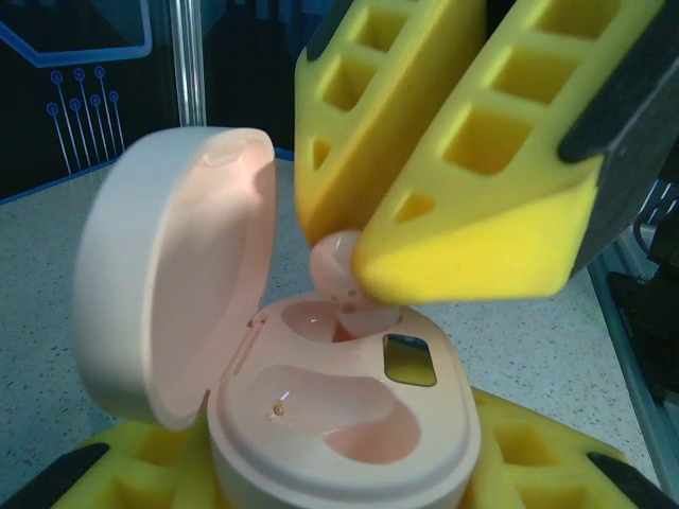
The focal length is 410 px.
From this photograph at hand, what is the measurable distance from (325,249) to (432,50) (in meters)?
0.042

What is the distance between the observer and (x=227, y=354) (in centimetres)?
7.1

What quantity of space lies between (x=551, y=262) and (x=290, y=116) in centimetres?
77.8

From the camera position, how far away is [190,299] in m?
0.062

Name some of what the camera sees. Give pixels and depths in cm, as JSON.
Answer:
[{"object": "earbud", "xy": [334, 266], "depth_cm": 7.3}, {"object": "charging case", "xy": [340, 425], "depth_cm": 6.2}]

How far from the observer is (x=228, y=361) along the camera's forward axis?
69mm

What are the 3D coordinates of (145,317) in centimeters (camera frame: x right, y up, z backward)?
(-1.9, -0.6, -4.1)

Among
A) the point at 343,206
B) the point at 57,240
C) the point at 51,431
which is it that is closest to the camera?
the point at 343,206

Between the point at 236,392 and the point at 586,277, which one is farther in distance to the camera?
the point at 586,277

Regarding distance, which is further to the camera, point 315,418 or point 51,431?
point 51,431

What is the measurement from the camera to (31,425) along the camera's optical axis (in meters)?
0.267

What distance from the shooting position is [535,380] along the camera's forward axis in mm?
348

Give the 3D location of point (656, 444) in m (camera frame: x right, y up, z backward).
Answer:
(0.236, -0.142, -0.305)

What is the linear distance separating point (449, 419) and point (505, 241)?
0.088 ft

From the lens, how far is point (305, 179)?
0.077 meters

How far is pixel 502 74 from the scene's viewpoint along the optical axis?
0.207ft

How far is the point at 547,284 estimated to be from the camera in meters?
0.070

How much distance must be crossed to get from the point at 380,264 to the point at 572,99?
0.115ft
